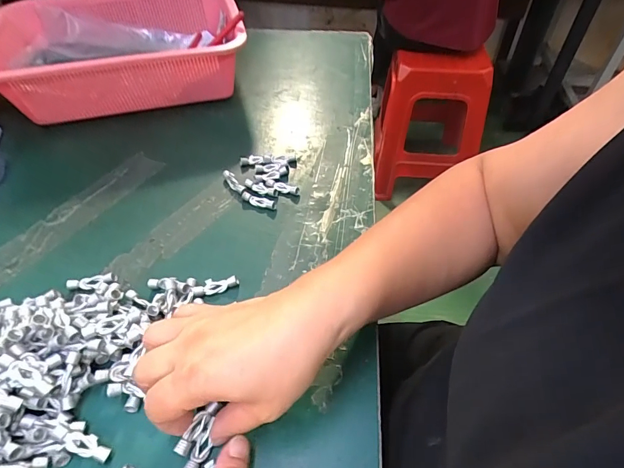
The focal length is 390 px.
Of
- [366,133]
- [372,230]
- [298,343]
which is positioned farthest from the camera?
[366,133]

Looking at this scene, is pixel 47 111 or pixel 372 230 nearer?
pixel 372 230

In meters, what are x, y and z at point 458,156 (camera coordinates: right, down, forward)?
(0.533, -0.279, 1.383)

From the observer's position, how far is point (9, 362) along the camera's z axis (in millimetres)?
273

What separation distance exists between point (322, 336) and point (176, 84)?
399 millimetres

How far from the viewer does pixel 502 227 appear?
29.3 centimetres

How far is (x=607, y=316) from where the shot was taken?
5.85 inches

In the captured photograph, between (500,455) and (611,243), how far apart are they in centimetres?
10.6

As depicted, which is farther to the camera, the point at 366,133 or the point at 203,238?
the point at 366,133

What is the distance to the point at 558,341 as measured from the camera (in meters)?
0.161

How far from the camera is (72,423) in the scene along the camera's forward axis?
0.269 m

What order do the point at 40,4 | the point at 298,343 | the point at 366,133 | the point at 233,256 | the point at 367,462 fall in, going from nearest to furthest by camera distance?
the point at 298,343 < the point at 367,462 < the point at 233,256 < the point at 366,133 < the point at 40,4

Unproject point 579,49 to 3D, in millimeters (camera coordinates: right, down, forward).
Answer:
(1159, -794, 1625)

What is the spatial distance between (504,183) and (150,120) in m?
0.438

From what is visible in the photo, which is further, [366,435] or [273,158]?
[273,158]

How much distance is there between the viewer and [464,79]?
118.2 centimetres

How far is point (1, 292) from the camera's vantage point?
0.352 metres

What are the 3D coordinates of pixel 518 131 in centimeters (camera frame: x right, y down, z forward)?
(99.7, -49.4, 182.1)

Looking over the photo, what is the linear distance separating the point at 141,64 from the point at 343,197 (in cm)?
27.4

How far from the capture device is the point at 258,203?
41.1cm

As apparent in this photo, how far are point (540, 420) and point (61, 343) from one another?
0.978ft

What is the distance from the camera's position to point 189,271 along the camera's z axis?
35.0cm

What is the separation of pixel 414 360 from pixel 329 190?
0.716 ft
